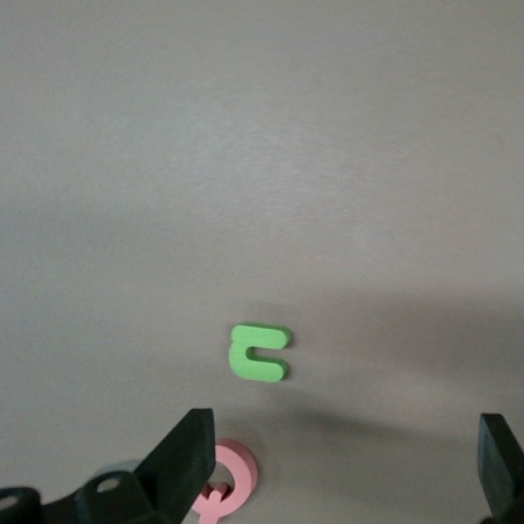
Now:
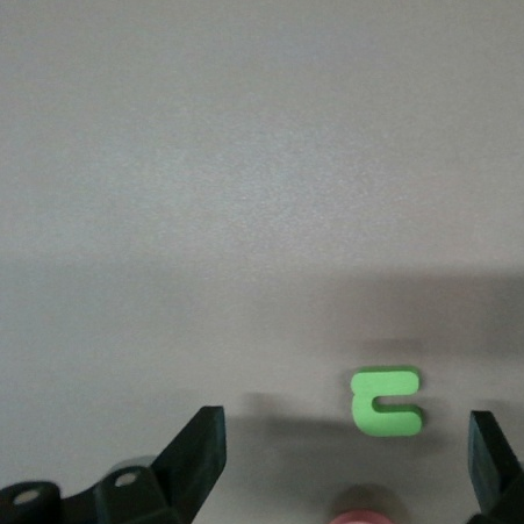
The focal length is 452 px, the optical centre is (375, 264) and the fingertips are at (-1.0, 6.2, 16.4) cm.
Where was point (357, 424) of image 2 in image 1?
[231, 366]
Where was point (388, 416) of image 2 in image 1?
[257, 364]
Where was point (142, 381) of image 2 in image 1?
[62, 305]
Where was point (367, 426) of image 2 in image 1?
[239, 369]
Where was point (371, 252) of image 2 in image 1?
[269, 229]
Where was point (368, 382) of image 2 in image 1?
[246, 334]
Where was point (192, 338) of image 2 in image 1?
[109, 276]
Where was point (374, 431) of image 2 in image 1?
[244, 374]
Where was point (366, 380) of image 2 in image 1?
[244, 332]
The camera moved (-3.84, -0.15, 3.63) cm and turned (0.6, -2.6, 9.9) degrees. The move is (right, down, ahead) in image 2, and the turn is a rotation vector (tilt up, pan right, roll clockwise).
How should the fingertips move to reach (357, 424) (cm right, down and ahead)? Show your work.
Same point in image 1: (231, 366)
Lens distortion: small
With the camera's turn undone = (231, 366) rotated by (-0.6, 2.6, -9.9) degrees = (273, 391)
Shift in x = 273 - 357 = -84 px
Pixels from centre = 273 - 375 = -102 px
Depth = (focal length * move right - pixels from centre * move ahead) / shift = (452 * (-3.84) - (-102) * 3.63) / (-84) = (-1735.68 - (-370.26)) / (-84) = -1365.42 / (-84) = 16.3 cm
Right of the camera = (x - centre x) * depth / focal length = (357 - 375) * 16.3 / 452 = -0.6 cm
Down from the camera = (y - centre y) * depth / focal length = (424 - 264) * 16.3 / 452 = 5.8 cm
From the fingertips = (right, down, depth) - fingertips = (-0.6, 5.8, 16.3) - (-1.0, 6.2, 16.4) = (0.4, -0.4, -0.1) cm
Is that point where the fingertips would close? yes
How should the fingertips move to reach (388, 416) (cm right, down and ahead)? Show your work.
Same point in image 1: (257, 364)
Lens distortion: small
With the camera's turn undone = (257, 364) rotated by (-0.6, 2.6, -9.9) degrees = (297, 385)
Shift in x = 297 - 388 = -91 px
Pixels from centre = 297 - 375 = -78 px
Depth = (focal length * move right - pixels from centre * move ahead) / shift = (452 * (-3.84) - (-78) * 3.63) / (-91) = (-1735.68 - (-283.14)) / (-91) = -1452.54 / (-91) = 16.0 cm
Right of the camera = (x - centre x) * depth / focal length = (388 - 375) * 16.0 / 452 = 0.5 cm
Down from the camera = (y - centre y) * depth / focal length = (416 - 264) * 16.0 / 452 = 5.4 cm
From the fingertips = (right, down, depth) - fingertips = (0.5, 5.4, 16.0) - (-1.0, 6.2, 16.4) = (1.5, -0.8, -0.4) cm
Is that point where the fingertips would close? yes
